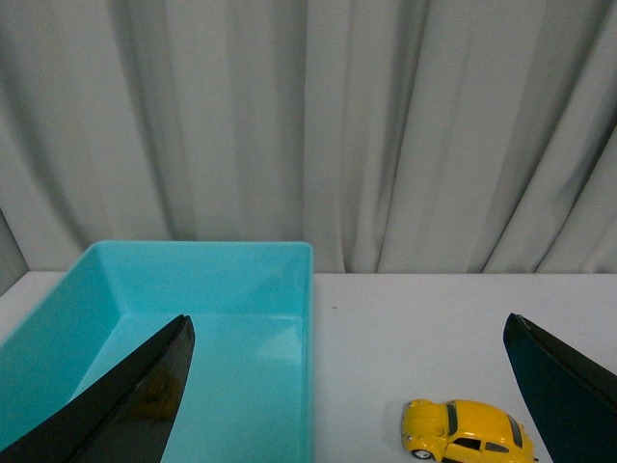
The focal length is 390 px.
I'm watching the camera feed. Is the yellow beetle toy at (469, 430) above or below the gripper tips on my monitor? The yellow beetle toy at (469, 430) appears below the gripper tips in the image.
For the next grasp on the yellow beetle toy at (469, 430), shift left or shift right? Should be right.
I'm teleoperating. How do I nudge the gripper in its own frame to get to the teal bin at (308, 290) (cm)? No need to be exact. Measured from the fingertips in the tool frame, the teal bin at (308, 290) lies 1 cm left, 16 cm down and 22 cm forward.
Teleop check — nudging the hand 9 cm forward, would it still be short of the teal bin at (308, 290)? yes
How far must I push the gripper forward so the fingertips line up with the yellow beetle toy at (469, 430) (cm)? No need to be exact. The yellow beetle toy at (469, 430) is 11 cm ahead.
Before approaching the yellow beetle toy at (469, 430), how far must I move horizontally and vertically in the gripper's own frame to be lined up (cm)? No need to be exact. To line the gripper up with the yellow beetle toy at (469, 430) in its own frame, it should move 12 cm right and 22 cm down.
